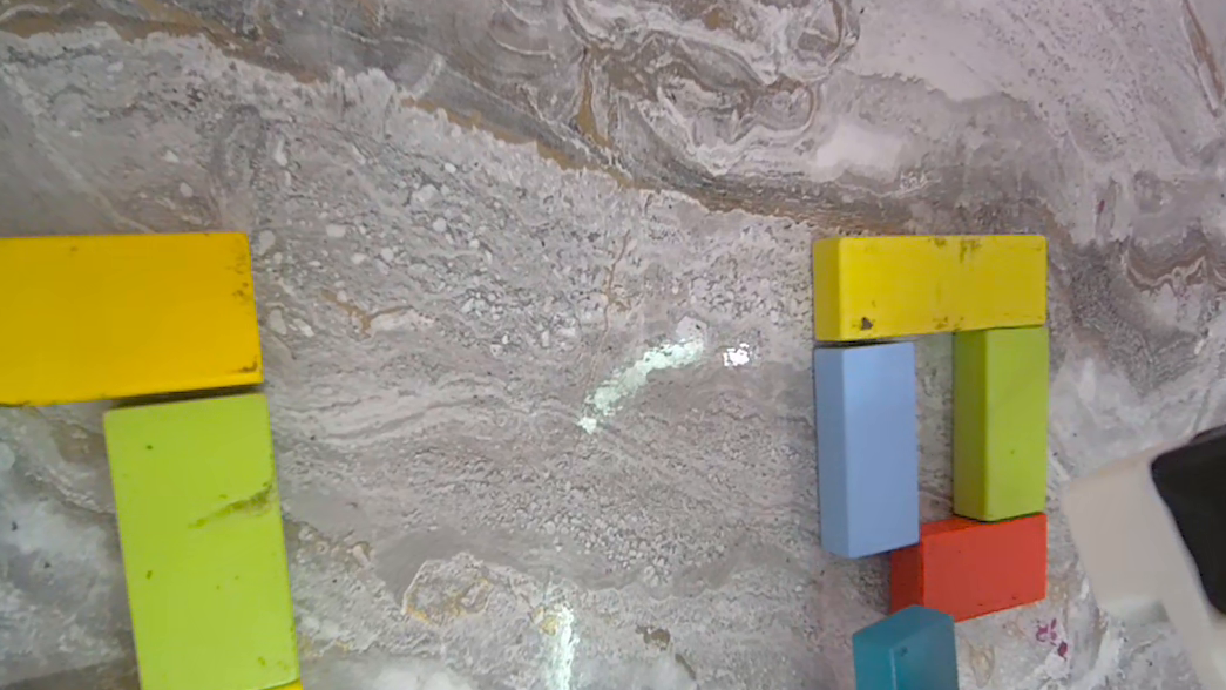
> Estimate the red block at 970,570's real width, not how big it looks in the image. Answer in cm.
The red block at 970,570: about 3.2 cm.
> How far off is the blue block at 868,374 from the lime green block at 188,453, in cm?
approx 18.1 cm
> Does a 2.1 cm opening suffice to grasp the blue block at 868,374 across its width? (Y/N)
N
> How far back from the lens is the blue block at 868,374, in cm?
It's about 23.9 cm away.
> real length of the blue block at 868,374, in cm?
Roughly 6.0 cm.
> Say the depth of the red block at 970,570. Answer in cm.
The depth is 26.4 cm.
